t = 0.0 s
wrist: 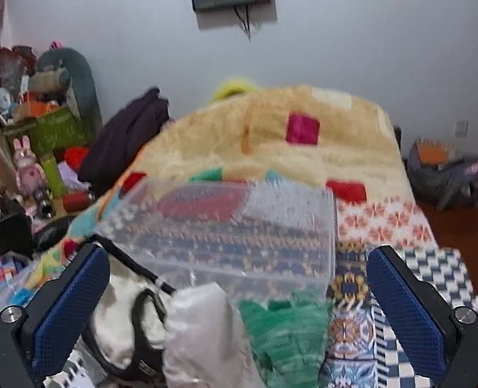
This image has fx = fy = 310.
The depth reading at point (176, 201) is 46.6 cm.
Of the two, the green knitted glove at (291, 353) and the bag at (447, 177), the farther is the bag.
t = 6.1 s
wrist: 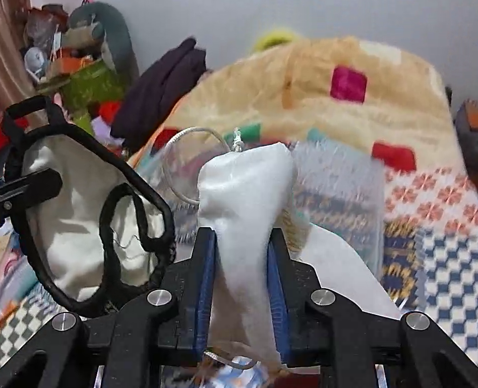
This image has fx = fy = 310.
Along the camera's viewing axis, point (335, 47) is 69.4 cm out.
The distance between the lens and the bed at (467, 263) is 25.9 cm.
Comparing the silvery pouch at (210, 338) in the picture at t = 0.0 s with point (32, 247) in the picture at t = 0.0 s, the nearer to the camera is the silvery pouch at (210, 338) in the picture at t = 0.0 s.
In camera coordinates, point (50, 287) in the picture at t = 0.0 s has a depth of 8.2 cm.
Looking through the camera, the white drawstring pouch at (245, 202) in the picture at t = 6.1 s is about 11.7 cm away.
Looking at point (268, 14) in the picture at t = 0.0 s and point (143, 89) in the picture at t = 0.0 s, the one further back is point (143, 89) in the picture at t = 0.0 s.
